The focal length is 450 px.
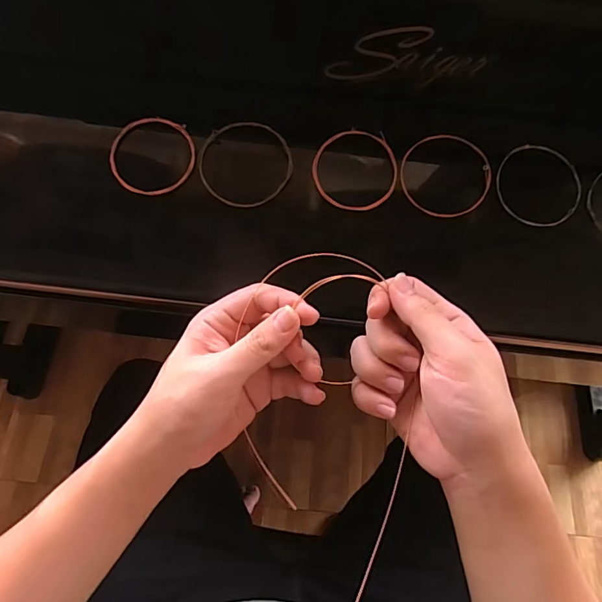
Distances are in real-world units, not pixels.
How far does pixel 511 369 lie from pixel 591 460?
0.834 feet

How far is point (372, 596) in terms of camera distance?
1.463ft

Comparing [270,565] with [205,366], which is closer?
[205,366]

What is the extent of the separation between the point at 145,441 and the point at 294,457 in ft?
2.684

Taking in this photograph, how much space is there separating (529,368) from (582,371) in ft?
0.495

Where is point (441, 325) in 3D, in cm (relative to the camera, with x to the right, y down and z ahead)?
(7.5, 1.3, 23.9)

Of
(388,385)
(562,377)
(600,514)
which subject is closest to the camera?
(388,385)

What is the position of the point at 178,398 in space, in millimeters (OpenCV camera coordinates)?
(-66, 53, 242)

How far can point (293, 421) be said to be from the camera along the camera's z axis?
1034mm

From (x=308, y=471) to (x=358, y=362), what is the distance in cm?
80.5

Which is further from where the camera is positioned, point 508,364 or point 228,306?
point 508,364

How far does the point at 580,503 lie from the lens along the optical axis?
1001mm

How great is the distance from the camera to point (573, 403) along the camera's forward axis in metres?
1.057

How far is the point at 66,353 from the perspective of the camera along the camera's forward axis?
111.2 cm

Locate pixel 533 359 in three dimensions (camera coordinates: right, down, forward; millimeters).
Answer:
(587, 148, 1132)

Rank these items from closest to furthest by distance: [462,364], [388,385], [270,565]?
[462,364], [388,385], [270,565]

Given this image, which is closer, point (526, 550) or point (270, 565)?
point (526, 550)

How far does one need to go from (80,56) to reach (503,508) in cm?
73.4

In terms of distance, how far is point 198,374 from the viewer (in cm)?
24.3

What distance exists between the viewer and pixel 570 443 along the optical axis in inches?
40.77

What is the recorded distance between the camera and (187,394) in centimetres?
24.1

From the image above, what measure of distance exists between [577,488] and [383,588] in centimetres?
79.2

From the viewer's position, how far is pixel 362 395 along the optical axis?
272 millimetres
